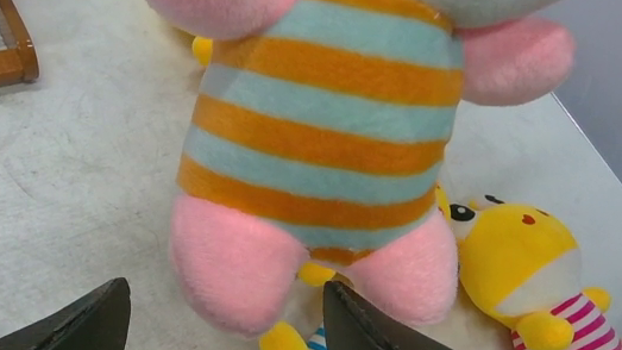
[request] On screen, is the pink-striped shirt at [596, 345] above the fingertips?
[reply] No.
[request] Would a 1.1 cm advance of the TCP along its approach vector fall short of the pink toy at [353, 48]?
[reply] yes
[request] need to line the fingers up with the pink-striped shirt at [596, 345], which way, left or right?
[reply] Easy: right.
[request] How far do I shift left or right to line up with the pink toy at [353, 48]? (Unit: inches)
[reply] 1.2 in to the right, more or less.
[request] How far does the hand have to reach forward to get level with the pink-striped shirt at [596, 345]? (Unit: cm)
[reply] Around 8.0 cm to go.
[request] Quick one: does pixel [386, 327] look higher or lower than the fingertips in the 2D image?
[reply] Pixel [386, 327] is lower in the 2D image.
